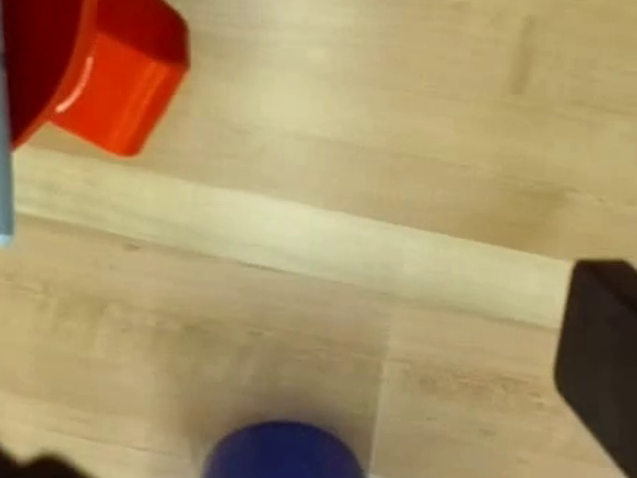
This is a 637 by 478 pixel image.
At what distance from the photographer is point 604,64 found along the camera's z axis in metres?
0.355

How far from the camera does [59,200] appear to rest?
360 millimetres

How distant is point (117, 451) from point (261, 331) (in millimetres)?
78

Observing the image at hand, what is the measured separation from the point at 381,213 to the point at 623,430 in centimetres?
22.0

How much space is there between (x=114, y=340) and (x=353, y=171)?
0.351 feet

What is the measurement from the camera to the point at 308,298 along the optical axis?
38.7 cm

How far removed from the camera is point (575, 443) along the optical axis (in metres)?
0.426

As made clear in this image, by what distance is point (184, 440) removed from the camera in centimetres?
41.4

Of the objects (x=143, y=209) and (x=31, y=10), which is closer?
(x=31, y=10)

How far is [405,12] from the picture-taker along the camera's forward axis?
34.0 cm

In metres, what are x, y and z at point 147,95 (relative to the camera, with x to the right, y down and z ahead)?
(-0.043, -0.036, 0.268)

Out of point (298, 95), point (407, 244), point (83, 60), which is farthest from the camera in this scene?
point (407, 244)

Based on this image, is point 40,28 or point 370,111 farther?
point 370,111

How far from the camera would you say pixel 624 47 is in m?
0.352

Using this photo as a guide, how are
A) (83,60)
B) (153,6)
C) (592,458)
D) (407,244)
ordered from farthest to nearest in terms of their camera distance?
(592,458)
(407,244)
(153,6)
(83,60)

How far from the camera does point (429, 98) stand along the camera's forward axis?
0.355m

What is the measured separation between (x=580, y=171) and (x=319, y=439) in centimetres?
13.1

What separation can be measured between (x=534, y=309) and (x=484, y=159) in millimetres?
61

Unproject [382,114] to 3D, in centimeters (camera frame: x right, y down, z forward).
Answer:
(2.0, -4.0, 35.6)

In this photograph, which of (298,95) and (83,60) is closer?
(83,60)

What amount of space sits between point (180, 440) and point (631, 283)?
11.04 inches

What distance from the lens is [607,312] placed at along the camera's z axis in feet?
0.525

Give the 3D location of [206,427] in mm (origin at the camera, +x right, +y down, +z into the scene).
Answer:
(-43, 72, 411)
